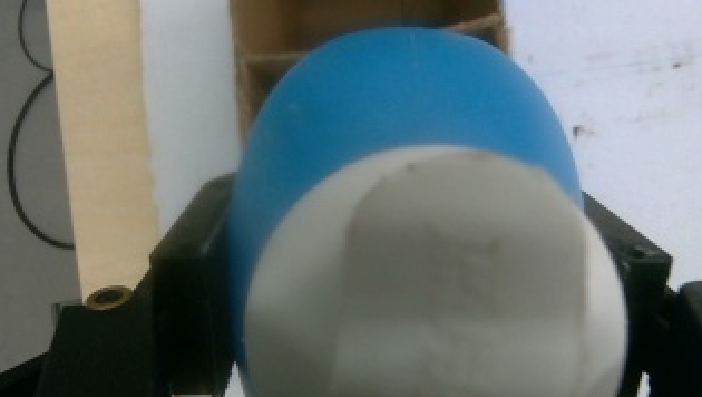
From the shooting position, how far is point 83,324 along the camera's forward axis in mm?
68

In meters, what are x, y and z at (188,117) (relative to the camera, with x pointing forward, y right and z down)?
(0.356, -0.121, -0.061)

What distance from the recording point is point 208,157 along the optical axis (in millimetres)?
355

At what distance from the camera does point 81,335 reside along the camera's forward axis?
66 mm

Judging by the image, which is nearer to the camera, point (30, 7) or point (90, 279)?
point (90, 279)

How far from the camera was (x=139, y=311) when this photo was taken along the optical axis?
71 mm

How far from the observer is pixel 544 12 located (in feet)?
1.061

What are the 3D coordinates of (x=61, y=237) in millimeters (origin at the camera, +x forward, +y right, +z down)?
(1112, -679, 91)

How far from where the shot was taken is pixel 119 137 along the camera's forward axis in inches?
14.88

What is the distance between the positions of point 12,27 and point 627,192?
1.291 m

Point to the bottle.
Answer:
(400, 146)

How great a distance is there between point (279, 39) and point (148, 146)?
17.3cm

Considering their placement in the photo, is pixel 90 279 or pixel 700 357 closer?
pixel 700 357

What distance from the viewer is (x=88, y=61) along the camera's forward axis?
37.6 centimetres

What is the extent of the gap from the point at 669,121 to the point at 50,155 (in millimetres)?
1197

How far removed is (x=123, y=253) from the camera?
15.14 inches

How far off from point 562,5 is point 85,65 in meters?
0.358

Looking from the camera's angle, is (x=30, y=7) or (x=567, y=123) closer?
(x=567, y=123)
